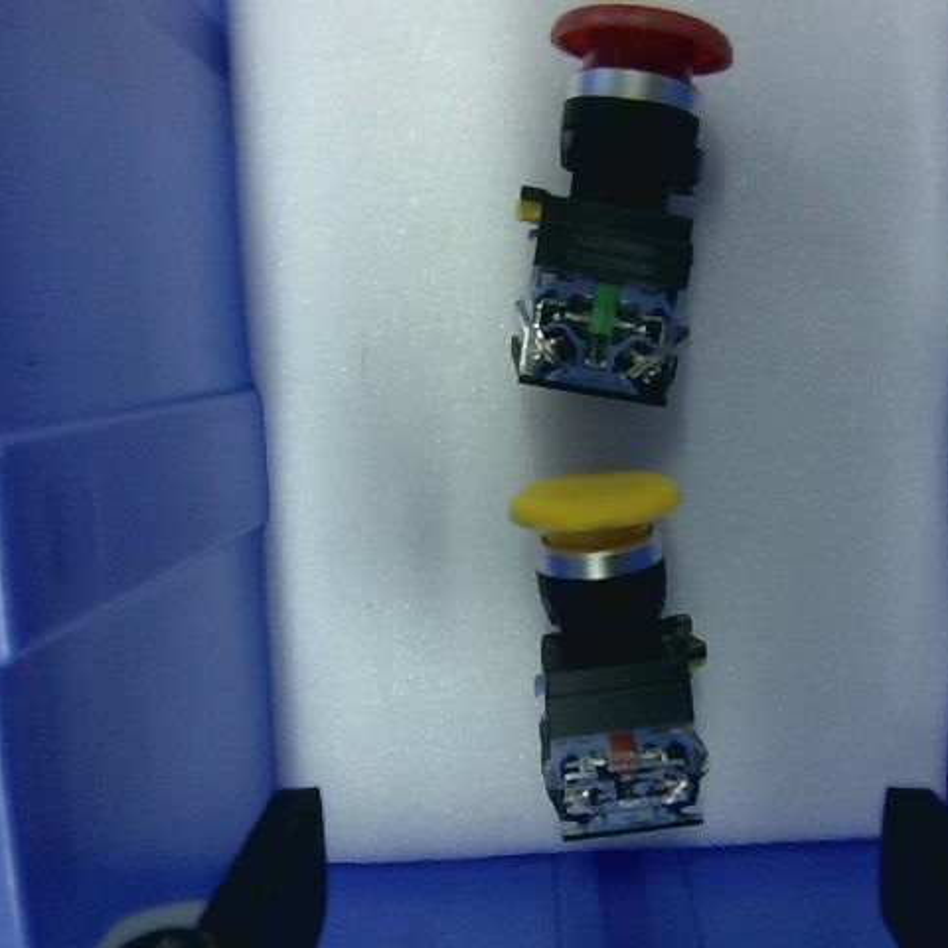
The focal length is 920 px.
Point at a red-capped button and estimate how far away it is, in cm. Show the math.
Pixel: (674, 44)
Edge pixels: (552, 29), (732, 51)
Apparent size = √((732 - 552)² + (51 - 29)²) = 181 px
Physical size ≈ 3.6 cm
Distance = focal length · physical size / apparent size = 920 · 3.6 / 181 = 18.3 cm
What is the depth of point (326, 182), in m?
0.206
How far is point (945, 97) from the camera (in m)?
0.202
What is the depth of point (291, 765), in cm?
22.7
